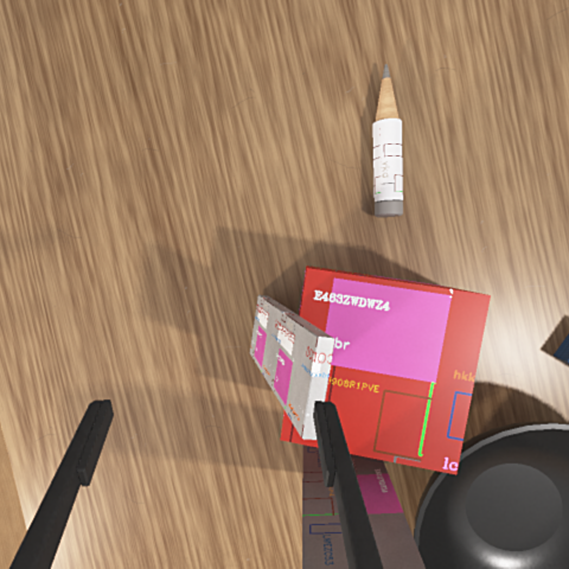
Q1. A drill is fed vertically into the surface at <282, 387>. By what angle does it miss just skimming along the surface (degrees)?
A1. 16

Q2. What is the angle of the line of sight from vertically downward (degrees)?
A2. 4

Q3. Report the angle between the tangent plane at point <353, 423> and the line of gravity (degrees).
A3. 90

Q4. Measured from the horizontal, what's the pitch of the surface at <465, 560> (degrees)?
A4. 36

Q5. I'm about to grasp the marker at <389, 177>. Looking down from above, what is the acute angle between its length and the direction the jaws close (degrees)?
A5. 88

